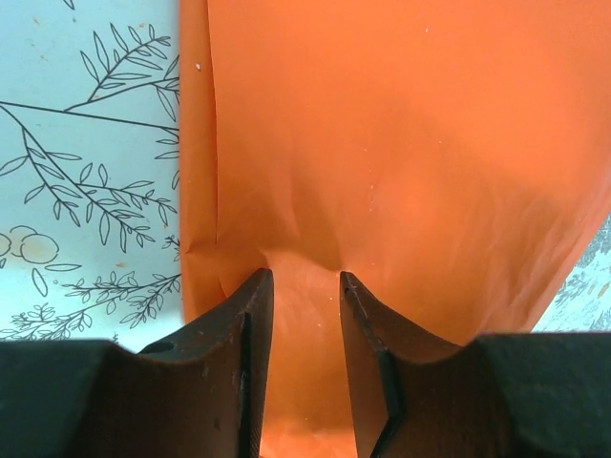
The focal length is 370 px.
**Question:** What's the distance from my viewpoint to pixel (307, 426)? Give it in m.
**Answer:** 0.208 metres

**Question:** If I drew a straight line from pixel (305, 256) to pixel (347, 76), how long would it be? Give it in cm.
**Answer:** 7.2 centimetres

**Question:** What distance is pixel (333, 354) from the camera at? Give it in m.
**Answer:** 0.190 metres

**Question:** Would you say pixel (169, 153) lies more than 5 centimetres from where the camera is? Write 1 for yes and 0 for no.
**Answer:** 1

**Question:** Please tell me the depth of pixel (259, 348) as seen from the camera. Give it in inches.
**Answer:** 4.0 inches

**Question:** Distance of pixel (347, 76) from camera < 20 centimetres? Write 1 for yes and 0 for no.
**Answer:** 1

